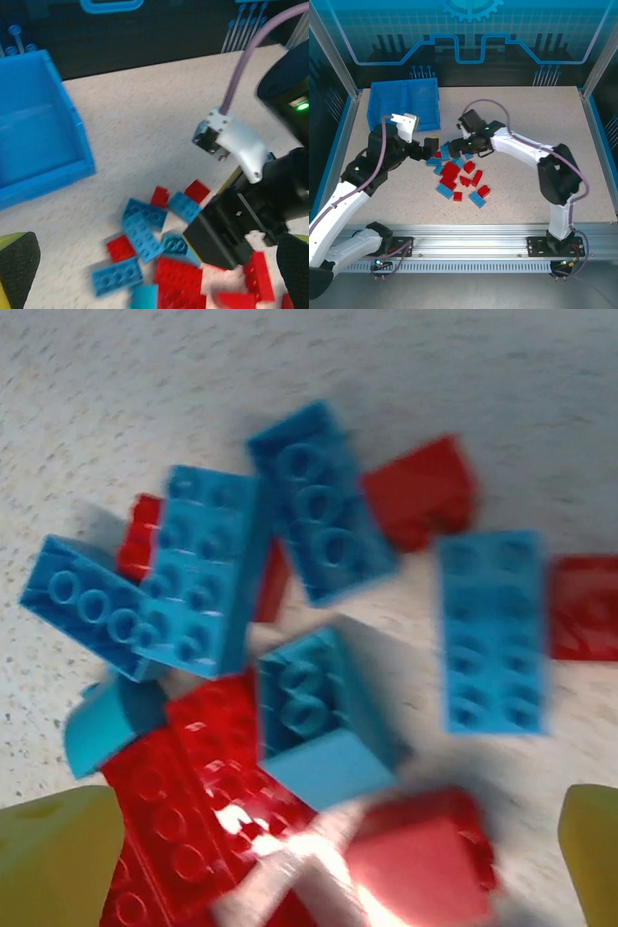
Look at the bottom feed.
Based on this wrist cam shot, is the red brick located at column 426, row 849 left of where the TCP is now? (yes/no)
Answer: No.
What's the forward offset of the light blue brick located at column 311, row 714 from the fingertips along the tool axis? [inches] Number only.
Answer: 2.7
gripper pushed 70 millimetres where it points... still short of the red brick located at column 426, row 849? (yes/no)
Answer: No.
